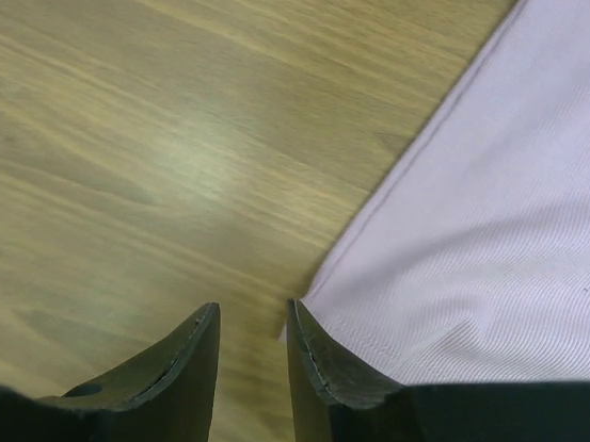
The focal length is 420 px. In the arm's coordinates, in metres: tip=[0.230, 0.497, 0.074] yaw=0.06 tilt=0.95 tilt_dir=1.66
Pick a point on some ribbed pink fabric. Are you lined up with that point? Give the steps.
Ribbed pink fabric: at (467, 274)
Going straight down, the gripper lands at: (259, 308)
Error right in the image ~ 0.092 m
Error up in the image ~ 0.015 m
Image right, in the arm's axes = (cos(yaw), sin(yaw)) = (cos(0.06), sin(0.06)) = (0.998, 0.060)
Image up, in the arm's axes = (-sin(yaw), cos(yaw)) = (-0.060, 0.998)
Move = error right * image right + error up * image up = 0.092 * (0.998, 0.060) + 0.015 * (-0.060, 0.998) = (0.091, 0.020) m
Goal = tip + move = (0.230, 0.497) + (0.091, 0.020) = (0.321, 0.517) m
Distance to move = sqrt(0.091**2 + 0.020**2) = 0.093 m
Lined up (within 0.02 m)? 0.093 >= 0.02, so no
